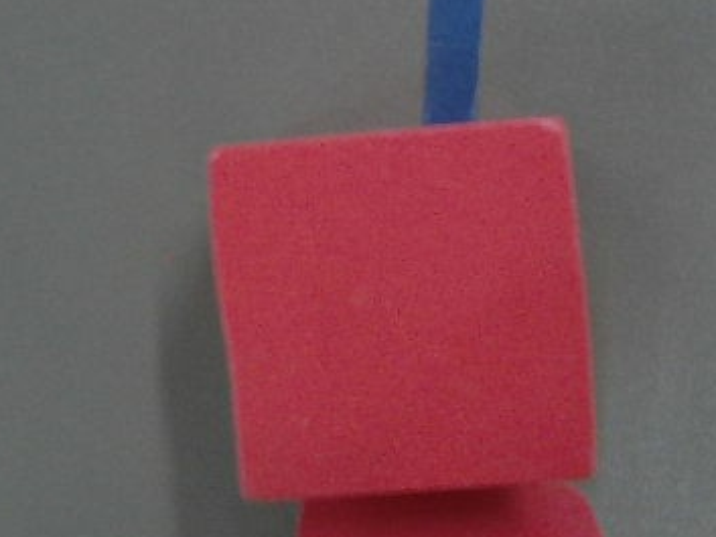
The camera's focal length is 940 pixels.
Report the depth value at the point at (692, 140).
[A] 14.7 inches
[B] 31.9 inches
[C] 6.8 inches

C

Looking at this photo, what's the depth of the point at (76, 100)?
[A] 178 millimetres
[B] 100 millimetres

A

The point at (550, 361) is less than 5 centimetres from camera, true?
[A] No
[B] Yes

A

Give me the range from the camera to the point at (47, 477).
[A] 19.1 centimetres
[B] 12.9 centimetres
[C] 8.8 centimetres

A

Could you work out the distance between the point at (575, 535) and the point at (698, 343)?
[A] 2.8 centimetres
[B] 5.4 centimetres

B

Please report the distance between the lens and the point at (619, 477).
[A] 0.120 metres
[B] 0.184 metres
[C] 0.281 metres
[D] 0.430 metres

B

